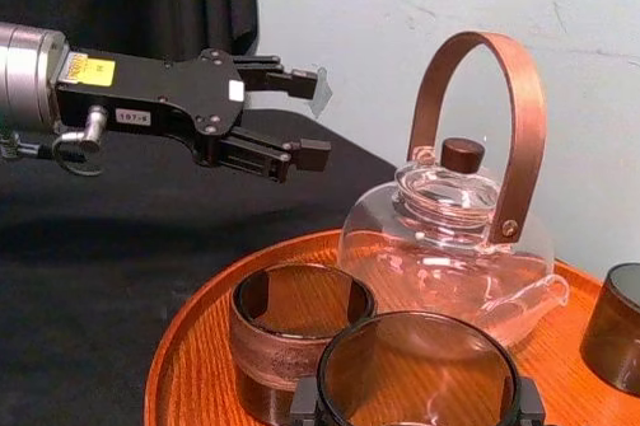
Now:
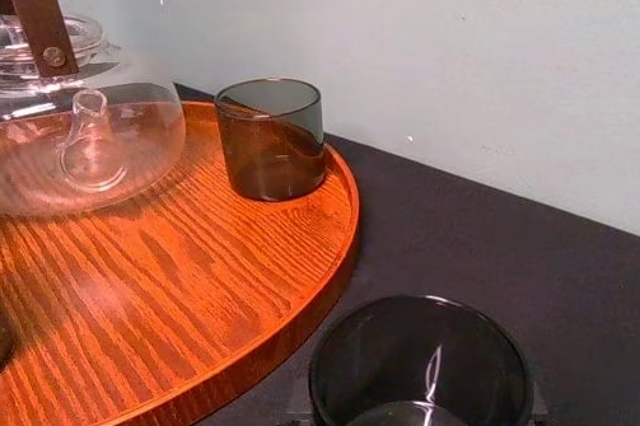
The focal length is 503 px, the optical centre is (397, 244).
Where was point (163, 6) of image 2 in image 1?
[485, 144]
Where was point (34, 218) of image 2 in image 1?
[409, 353]
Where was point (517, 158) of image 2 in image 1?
out of view
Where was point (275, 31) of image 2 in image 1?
[615, 199]
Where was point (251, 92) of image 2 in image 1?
[626, 273]
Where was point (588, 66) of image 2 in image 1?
out of view
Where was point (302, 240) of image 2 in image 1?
out of view
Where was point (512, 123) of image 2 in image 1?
out of view
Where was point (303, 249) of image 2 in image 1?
out of view
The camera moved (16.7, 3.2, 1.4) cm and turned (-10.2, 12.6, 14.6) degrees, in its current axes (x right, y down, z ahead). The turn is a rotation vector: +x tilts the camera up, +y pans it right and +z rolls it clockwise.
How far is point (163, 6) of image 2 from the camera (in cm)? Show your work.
Same point in image 1: (485, 144)
Lens distortion: small
Without the rotation = (485, 144) rotated by (10.2, -12.6, -14.6) degrees = (335, 42)
Disparity in x = 335 - 163 = 172 px
Pixels from centre = 335 - 397 = -62 px
Depth = (focal length · move right - pixels from centre · move ahead) / disparity = (503 · 16.7 - (-62) · 1.4) / 172 = (8400.1 - (-86.8)) / 172 = 8486.9 / 172 = 49.3 cm
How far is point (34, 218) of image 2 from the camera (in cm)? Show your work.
Same point in image 1: (409, 353)
Lens distortion: small
Without the rotation = (409, 353) rotated by (10.2, -12.6, -14.6) degrees = (315, 271)
Disparity in x = 315 - 34 = 281 px
Pixels from centre = 315 - 397 = -82 px
Depth = (focal length · move right - pixels from centre · move ahead) / disparity = (503 · 16.7 - (-82) · 1.4) / 281 = (8400.1 - (-114.8)) / 281 = 8514.9 / 281 = 30.3 cm
